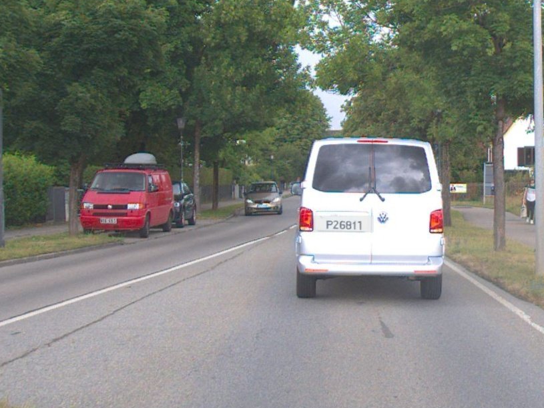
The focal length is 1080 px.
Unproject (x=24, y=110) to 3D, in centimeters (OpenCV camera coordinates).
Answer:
(-570, -207, 2580)

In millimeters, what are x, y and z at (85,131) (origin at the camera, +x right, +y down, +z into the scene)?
(-4297, -1621, 25716)

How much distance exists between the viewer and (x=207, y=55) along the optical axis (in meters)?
47.6

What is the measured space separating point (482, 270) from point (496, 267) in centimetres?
56

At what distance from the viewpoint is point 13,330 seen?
37.3ft

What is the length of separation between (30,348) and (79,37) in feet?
54.1

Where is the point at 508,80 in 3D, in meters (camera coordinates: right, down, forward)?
(4.56, -2.27, 20.41)

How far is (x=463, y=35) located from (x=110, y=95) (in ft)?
32.9

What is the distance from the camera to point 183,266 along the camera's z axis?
19511mm

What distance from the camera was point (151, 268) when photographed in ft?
63.1

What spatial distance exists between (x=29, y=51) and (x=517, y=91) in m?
9.63

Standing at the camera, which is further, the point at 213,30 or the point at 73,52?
the point at 213,30

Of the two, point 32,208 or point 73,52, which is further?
point 32,208

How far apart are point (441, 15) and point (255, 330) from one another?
41.3 ft

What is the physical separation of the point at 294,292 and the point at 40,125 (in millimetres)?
12889

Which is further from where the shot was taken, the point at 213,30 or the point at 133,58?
the point at 213,30

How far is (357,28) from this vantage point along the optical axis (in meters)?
32.2

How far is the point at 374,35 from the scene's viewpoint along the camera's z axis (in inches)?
1281

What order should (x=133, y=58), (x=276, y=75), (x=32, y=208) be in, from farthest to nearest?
(x=276, y=75) > (x=32, y=208) > (x=133, y=58)

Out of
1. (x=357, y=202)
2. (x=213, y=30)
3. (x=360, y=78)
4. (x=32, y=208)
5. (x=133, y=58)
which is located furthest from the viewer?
(x=213, y=30)

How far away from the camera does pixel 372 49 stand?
3124 cm

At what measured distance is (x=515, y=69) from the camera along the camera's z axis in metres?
20.8

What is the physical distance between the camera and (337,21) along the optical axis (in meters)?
32.4
